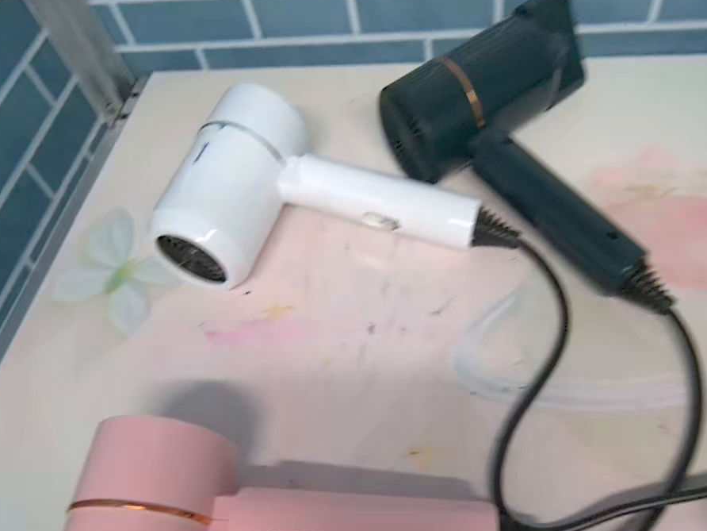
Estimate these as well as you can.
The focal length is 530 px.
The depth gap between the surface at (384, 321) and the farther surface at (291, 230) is 6.1 centimetres.
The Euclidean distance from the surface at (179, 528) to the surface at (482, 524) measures 13.7 centimetres.
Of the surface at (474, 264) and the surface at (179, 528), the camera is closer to the surface at (179, 528).
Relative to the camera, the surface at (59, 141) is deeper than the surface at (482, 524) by 32.0 centimetres.
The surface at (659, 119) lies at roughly 39.3 centimetres from the camera.
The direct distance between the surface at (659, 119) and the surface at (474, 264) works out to 18.8 centimetres.
